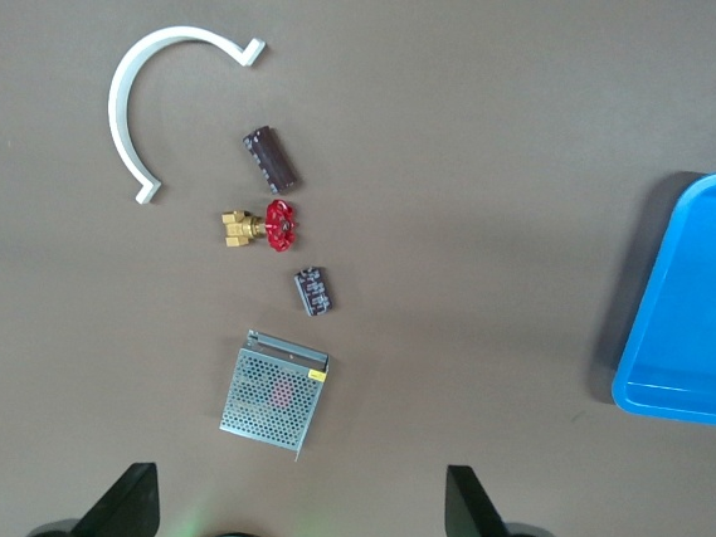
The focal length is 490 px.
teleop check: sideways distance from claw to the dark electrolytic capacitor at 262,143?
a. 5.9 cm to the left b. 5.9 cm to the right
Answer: a
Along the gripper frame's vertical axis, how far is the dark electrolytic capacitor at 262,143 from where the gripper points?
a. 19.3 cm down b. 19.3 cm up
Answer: b
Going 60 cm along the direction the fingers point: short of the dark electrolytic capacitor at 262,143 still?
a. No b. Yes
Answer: a
